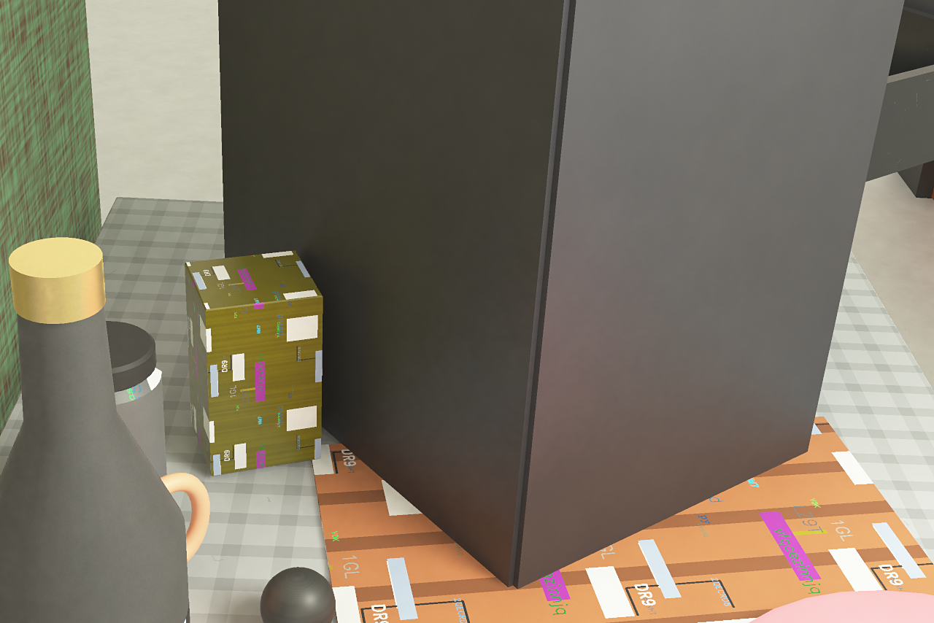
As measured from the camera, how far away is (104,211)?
8.955ft

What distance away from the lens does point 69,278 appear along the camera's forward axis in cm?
45.1

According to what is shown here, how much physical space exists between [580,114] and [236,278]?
0.277m

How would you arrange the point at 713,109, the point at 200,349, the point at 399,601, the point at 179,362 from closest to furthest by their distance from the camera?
1. the point at 713,109
2. the point at 399,601
3. the point at 200,349
4. the point at 179,362

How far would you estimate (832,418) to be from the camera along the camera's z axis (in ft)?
3.180

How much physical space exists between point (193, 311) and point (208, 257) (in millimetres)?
289

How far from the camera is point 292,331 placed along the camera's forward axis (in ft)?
2.730

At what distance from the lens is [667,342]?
2.543 ft

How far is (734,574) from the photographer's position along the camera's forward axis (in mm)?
808

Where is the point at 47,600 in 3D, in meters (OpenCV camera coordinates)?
(-0.146, 0.100, 0.483)

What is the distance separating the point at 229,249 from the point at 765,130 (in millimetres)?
391

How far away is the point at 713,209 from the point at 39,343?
40.4 cm

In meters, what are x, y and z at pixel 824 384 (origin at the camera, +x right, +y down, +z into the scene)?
(0.260, 0.053, 1.010)

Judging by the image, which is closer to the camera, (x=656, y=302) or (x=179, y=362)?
(x=656, y=302)

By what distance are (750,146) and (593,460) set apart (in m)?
0.193

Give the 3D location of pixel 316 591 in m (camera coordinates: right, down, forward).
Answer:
(-0.078, 0.146, 0.723)

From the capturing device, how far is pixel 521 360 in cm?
72.0

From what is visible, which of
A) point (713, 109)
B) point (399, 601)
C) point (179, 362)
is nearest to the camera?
point (713, 109)

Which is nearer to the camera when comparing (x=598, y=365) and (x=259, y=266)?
(x=598, y=365)

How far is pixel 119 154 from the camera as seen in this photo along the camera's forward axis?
9.791 ft

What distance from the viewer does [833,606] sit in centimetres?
75.8

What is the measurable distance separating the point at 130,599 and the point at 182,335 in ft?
1.756
